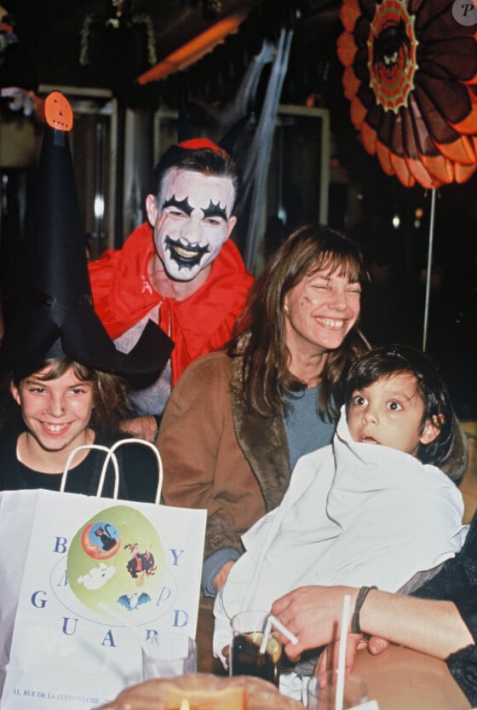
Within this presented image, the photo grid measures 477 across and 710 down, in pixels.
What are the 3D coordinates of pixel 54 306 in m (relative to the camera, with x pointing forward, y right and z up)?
(1.64, -0.39, 0.10)

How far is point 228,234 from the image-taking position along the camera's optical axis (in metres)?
1.83

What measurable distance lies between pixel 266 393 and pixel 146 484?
0.34 m

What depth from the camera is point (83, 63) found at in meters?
1.87

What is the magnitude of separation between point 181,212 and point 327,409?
0.56m

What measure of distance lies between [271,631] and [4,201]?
3.95ft

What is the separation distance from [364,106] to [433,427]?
2.41 ft

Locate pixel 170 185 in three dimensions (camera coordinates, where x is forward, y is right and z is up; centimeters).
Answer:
(181, -16, 39)

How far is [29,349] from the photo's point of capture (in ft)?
5.46

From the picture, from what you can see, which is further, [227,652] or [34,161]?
[34,161]

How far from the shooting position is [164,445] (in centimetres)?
175

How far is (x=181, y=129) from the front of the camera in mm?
1831

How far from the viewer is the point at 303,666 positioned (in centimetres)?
151

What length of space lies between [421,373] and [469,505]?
303 millimetres

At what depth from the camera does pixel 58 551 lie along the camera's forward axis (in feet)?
4.99

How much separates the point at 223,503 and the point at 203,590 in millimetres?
192

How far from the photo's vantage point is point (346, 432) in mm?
1586

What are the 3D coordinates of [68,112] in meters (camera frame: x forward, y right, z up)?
(1.66, -0.36, 0.51)

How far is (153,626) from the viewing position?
1495mm
